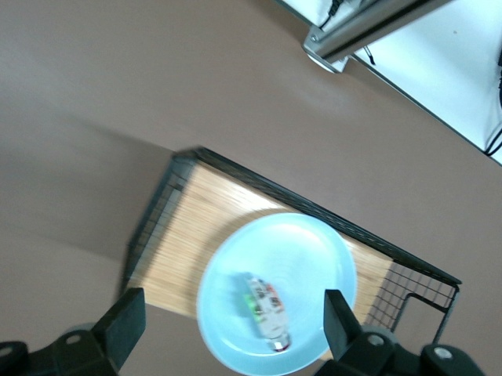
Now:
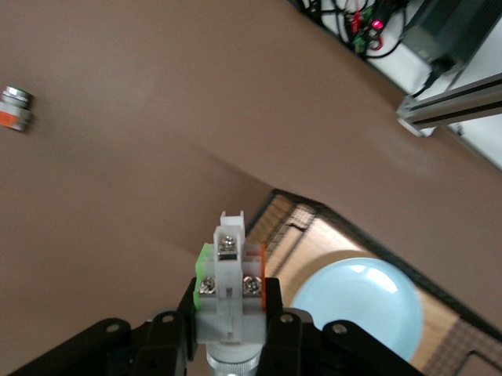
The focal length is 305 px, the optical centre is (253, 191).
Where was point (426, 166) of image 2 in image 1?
[343, 106]
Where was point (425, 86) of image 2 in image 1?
[330, 14]
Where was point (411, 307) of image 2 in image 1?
[342, 261]
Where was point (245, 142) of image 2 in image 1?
[125, 99]
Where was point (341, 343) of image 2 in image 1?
on the gripper
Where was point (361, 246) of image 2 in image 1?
[277, 201]
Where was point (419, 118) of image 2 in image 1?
[327, 50]
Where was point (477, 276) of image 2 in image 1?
[405, 215]
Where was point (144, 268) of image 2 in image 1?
[17, 279]
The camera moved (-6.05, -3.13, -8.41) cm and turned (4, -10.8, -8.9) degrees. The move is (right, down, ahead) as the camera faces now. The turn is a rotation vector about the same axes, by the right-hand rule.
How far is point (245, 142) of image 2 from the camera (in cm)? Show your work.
In image 1: (125, 99)
Lens distortion: small
With the camera's turn undone = (125, 99) rotated by (-4, 10.8, 8.9) degrees = (203, 113)
Parallax in x = 203 - 245 = -42 px
Pixels from centre = 203 - 253 = -50 px
Depth = (focal length * move right - pixels from centre * move ahead) / parallax = (305 * (-6.05) - (-50) * (-8.41)) / (-42) = (-1845.25 - 420.5) / (-42) = -2265.75 / (-42) = 53.9 cm
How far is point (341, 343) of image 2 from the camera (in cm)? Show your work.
In image 1: it moves with the camera, so can't triangulate
Depth by eye ~ 10.1 cm
